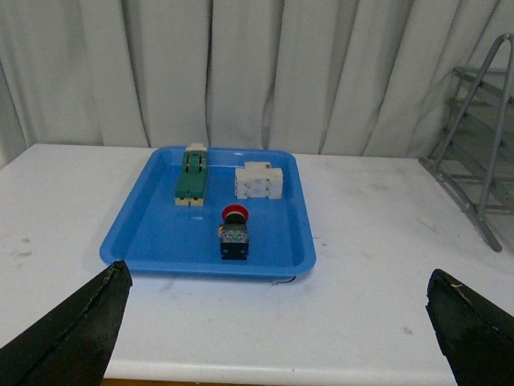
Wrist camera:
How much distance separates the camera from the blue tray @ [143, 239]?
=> Estimated at 510 millimeters.
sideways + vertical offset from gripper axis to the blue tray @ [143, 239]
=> You'd move 141 millimeters to the left and 247 millimeters down.
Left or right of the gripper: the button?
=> Going by the photo, left.
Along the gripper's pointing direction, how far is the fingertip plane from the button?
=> Around 306 millimeters forward.
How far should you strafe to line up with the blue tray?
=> That's 141 millimeters to the left.
